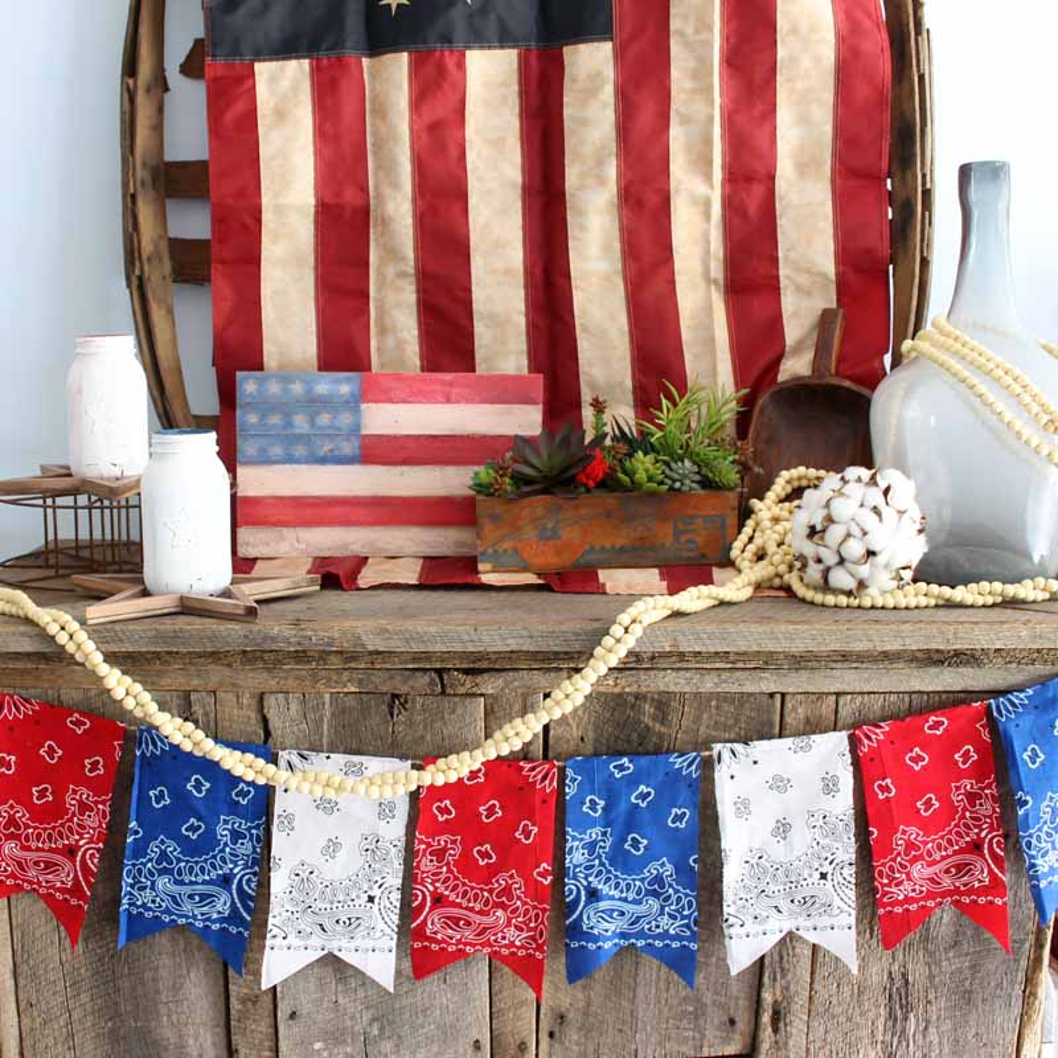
The painted wooden flag sign at pixel (370, 459) and the rusty metal planter box at pixel (605, 530): distance?
(a) 1.3 meters
(b) 0.6 meters
(c) 0.3 meters
Answer: c
The white mason jar at pixel (185, 515) and the spot at (775, 140): distance?
(a) 0.4 meters
(b) 0.8 meters
Answer: b
The red bandana flag at pixel (935, 821) and the spot at (675, 634): distance? Round it.
Answer: 0.3 meters.
The spot at (857, 553) and the spot at (253, 857): distance?
(a) 1.2 meters
(b) 0.7 meters
Answer: b
Tell me the distance from the viewpoint to the white mason jar at pixel (185, 515).
(a) 4.4 meters
(b) 1.1 meters
(c) 1.8 meters
(d) 2.8 meters
Answer: c
Looking at this photo, what's the depth of the red bandana flag at pixel (935, 821)?
(a) 3.5 meters
(b) 1.8 meters
Answer: b
Work out how far the rusty metal planter box is from the camera's viewpoint.
(a) 1.9 meters
(b) 3.1 meters
(c) 1.2 meters
(d) 0.8 meters
Answer: a
What depth does the camera see the painted wooden flag sign at pixel (370, 459) at?
(a) 1.2 meters
(b) 2.0 meters
Answer: b
